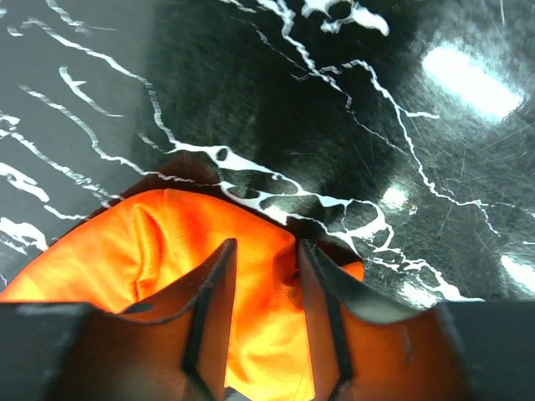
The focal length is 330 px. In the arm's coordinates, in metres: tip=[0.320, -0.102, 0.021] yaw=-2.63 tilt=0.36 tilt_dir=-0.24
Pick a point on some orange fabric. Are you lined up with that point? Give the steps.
Orange fabric: pixel (130, 251)
Going straight down, the gripper lands at: (266, 246)
Gap right in the picture: about -0.064 m
Gap up in the picture: about -0.005 m
Picture right, in the arm's axes = (cos(yaw), sin(yaw)) = (cos(-2.63), sin(-2.63)) = (-0.872, -0.490)
Picture up, in the arm's axes = (-sin(yaw), cos(yaw)) = (0.490, -0.872)
Move = gap right * picture right + gap up * picture up = -0.064 * (-0.872, -0.490) + (-0.005) * (0.490, -0.872) = (0.053, 0.036) m
New position = tip + move = (0.320, -0.102) + (0.053, 0.036) = (0.373, -0.066) m
Distance to move = sqrt(0.053^2 + 0.036^2) = 0.064 m
Lined up (within 0.02 m)? 0.064 >= 0.02, so no
